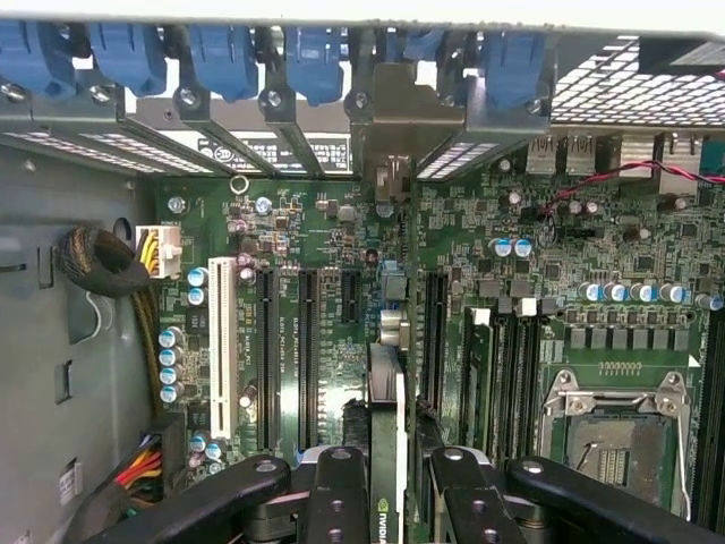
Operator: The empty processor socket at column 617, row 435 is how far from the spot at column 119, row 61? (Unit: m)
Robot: About 0.257 m apart.
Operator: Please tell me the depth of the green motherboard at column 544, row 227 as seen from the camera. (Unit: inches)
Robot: Depth: 8.5 in.
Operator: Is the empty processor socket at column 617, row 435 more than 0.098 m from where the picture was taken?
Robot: Yes.
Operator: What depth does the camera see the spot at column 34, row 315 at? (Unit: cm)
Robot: Around 14.5 cm.
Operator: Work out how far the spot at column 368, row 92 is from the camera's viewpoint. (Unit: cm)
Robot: Close to 10.4 cm.
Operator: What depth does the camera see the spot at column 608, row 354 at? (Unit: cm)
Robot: Close to 22.2 cm.
